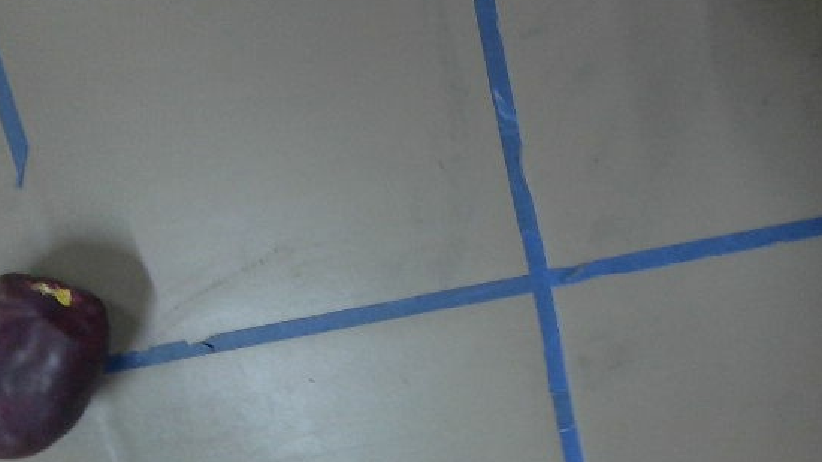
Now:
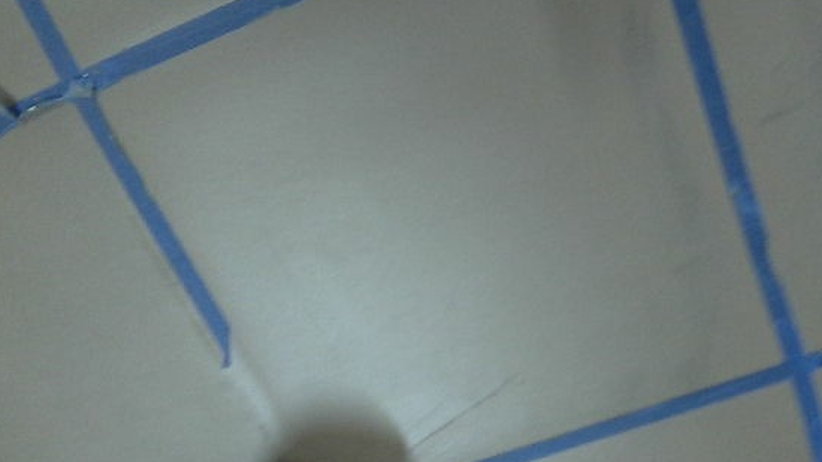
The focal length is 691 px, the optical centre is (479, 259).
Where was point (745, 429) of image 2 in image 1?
[489, 337]
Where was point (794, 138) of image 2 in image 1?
[550, 58]
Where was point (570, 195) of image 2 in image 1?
[351, 73]
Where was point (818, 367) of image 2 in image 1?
[558, 283]
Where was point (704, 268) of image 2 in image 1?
[464, 166]
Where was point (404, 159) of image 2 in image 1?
[208, 11]
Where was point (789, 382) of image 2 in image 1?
[531, 294]
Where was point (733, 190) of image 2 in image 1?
[494, 96]
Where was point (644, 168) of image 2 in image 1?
[419, 60]
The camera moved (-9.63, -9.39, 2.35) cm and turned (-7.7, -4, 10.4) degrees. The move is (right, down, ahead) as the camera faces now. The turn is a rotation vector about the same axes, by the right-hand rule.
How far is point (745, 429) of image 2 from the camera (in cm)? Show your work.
Match in image 1: (489, 337)
Lens distortion: small
With the camera's turn undone = (489, 337) rotated by (7.7, 4, -10.4) degrees = (542, 237)
Shift in x = 542 - 745 = -203 px
Pixels from centre = 542 - 479 = 63 px
Depth = (focal length * move right - pixels from centre * move ahead) / shift = (691 * (-9.63) - 63 * 2.35) / (-203) = (-6654.33 - 148.05) / (-203) = -6802.38 / (-203) = 33.5 cm
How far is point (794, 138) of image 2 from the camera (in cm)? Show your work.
Match in image 1: (550, 58)
Lens distortion: small
With the camera's turn undone = (550, 58) rotated by (7.7, 4, -10.4) degrees = (555, -64)
Shift in x = 555 - 794 = -239 px
Pixels from centre = 555 - 479 = 76 px
Depth = (focal length * move right - pixels from centre * move ahead) / shift = (691 * (-9.63) - 76 * 2.35) / (-239) = (-6654.33 - 178.6) / (-239) = -6832.93 / (-239) = 28.6 cm
